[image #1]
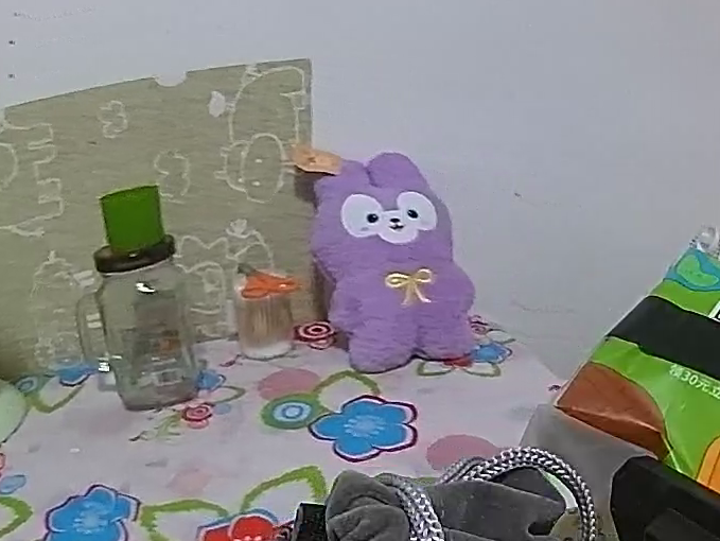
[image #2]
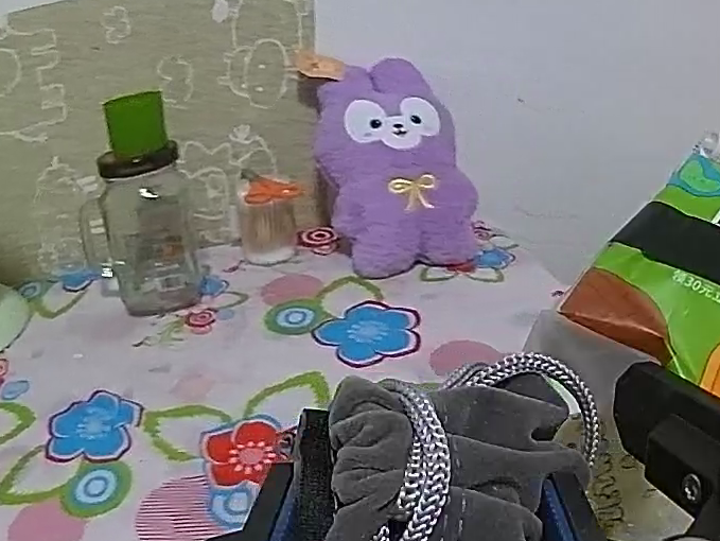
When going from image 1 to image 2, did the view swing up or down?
Down.
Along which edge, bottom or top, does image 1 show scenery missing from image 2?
Top.
